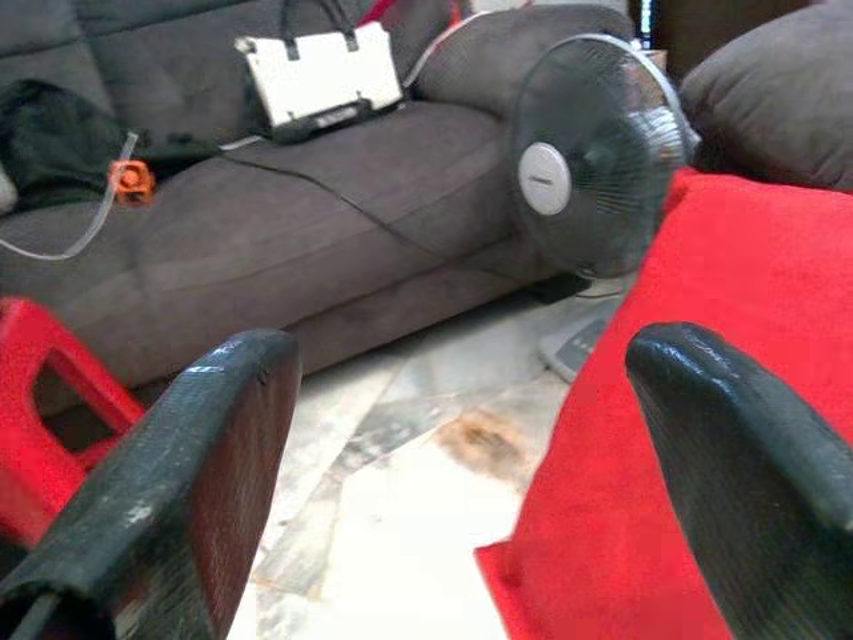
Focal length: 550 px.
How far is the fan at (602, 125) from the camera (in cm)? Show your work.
Actual size ≈ 29.9 cm
Endpoints: (547, 255), (635, 50)
Size in pixels = √((635 - 547)² + (255 - 50)²) = 223 px
Distance from the camera = focal length · actual size / size in pixels = 550 · 29.9 / 223 = 73.7 cm
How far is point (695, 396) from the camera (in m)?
0.080
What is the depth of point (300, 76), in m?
1.113
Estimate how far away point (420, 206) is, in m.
0.929
